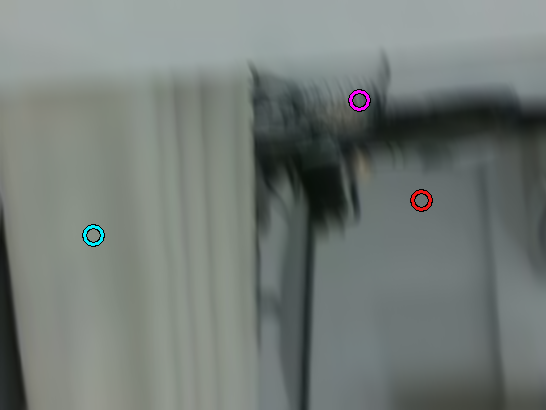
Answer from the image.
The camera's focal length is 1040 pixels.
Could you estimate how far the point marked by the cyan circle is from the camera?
69.4 cm.
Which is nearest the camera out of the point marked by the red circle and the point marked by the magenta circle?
The point marked by the magenta circle.
